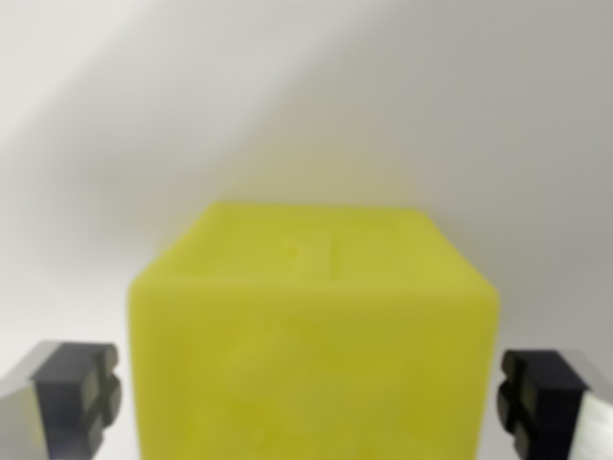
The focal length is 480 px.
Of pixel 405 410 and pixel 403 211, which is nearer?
pixel 405 410

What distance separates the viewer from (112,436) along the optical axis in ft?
0.475

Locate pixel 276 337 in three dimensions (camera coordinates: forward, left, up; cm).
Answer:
(7.6, 0.6, -1.7)

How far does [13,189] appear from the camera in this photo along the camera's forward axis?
124 mm

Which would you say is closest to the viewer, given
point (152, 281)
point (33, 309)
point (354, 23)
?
point (152, 281)

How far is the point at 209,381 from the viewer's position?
78 mm

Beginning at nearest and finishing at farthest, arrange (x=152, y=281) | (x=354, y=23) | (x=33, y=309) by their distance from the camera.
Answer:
(x=152, y=281) → (x=354, y=23) → (x=33, y=309)

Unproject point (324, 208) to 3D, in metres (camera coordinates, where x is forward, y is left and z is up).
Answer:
(0.123, -0.003, 0.006)

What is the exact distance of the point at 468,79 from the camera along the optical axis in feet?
0.380

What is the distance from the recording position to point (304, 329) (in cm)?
7.6

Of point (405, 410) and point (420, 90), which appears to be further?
point (420, 90)

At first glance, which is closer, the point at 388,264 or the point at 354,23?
the point at 388,264

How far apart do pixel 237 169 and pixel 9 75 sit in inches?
2.27

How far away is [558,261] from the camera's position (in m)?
0.129

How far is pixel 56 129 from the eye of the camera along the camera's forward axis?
4.70 inches

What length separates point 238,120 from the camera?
11.9cm

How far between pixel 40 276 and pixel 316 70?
0.296 ft

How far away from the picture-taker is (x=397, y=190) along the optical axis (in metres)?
0.123

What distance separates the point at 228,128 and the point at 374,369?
7.0cm

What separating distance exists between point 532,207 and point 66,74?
0.390 ft

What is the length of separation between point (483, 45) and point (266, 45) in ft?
0.165

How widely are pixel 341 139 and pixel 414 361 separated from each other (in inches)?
2.43

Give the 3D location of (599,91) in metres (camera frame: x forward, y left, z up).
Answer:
(0.116, -0.068, 0.033)
